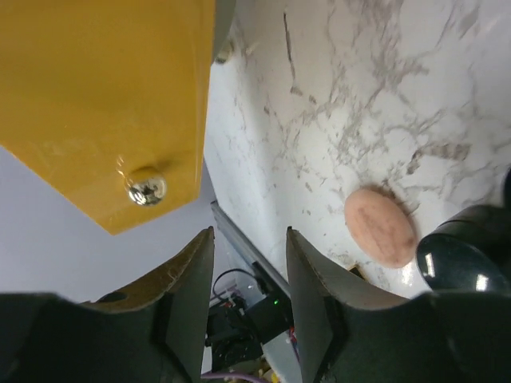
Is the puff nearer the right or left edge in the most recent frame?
right
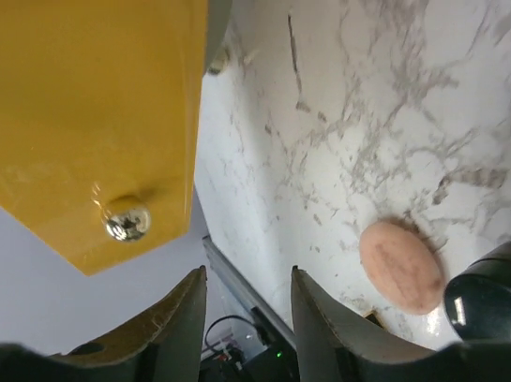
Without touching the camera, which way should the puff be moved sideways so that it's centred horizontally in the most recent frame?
left
